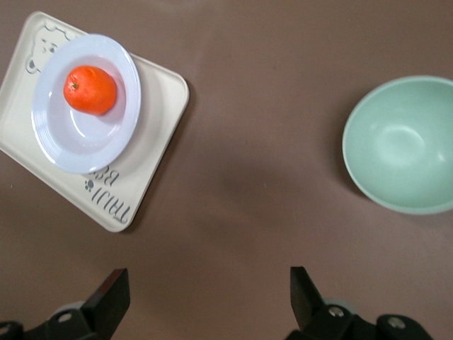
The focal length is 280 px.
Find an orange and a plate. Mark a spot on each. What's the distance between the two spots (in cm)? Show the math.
Orange: pixel (90, 88), depth ≈ 40.0 cm
Plate: pixel (81, 142), depth ≈ 45.8 cm
Gap across the image ≈ 8.6 cm
Depth gap = 45.8 - 40.0 = 5.8 cm
Distance = √(gap across the image² + depth gap²) = √(8.6² + 5.8²) = 10.4 cm
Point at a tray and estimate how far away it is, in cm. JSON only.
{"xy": [109, 194], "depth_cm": 44.8}
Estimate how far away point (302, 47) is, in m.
0.36
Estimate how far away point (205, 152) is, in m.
0.40
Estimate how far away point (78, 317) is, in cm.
10.3
